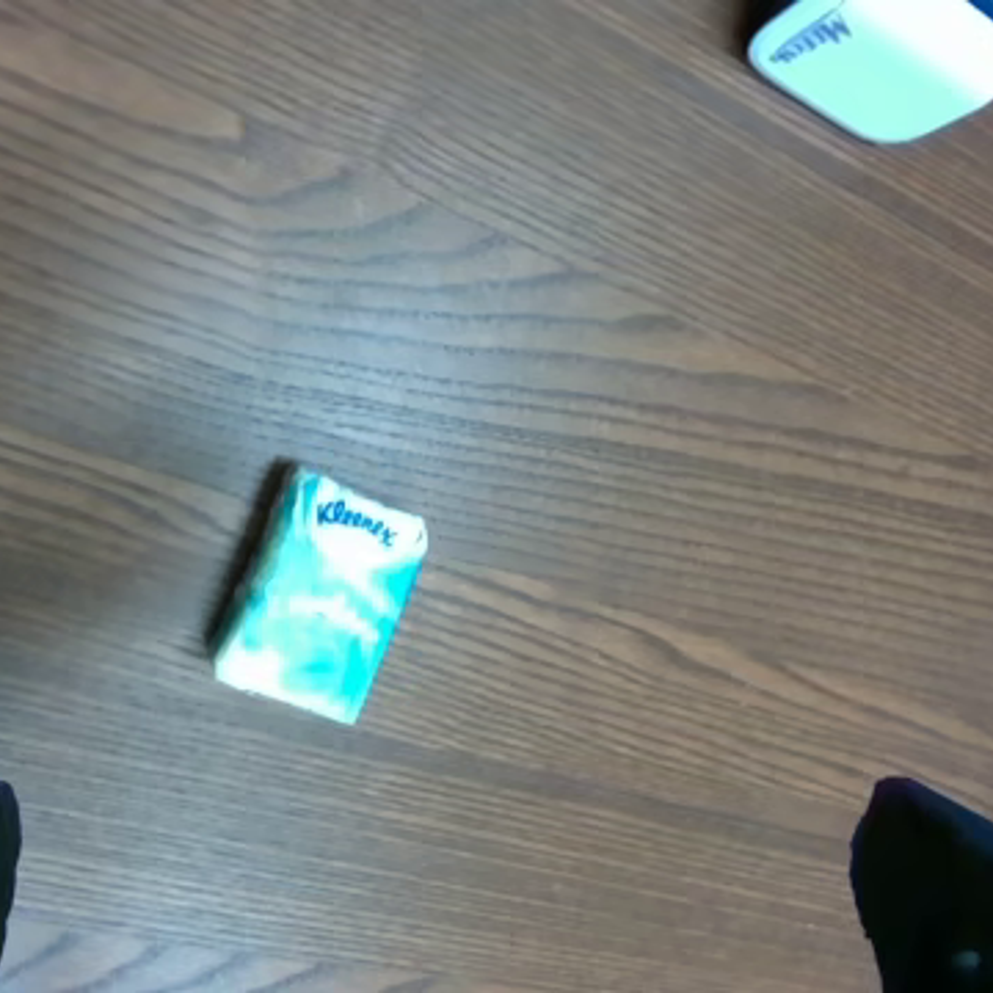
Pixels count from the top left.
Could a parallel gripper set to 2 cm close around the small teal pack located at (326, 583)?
No
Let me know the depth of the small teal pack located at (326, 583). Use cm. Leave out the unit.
29.6
